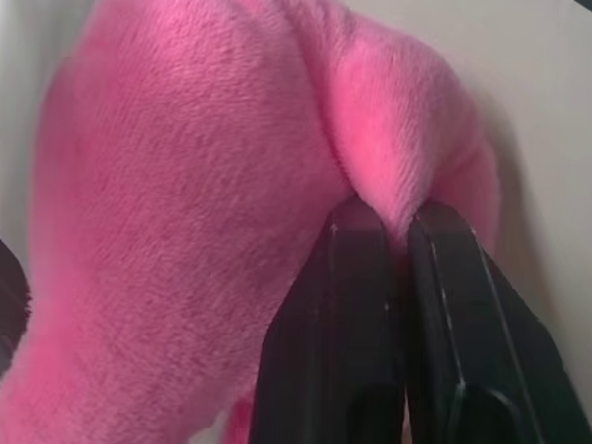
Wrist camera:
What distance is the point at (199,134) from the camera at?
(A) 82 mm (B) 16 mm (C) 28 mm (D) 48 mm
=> A
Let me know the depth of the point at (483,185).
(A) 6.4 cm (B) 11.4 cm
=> B
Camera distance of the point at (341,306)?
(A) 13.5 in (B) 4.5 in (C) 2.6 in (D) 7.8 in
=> C
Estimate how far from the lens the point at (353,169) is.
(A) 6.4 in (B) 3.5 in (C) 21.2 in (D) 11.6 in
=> B
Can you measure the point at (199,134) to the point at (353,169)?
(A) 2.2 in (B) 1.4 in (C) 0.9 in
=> C
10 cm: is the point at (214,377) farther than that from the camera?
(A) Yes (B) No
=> B
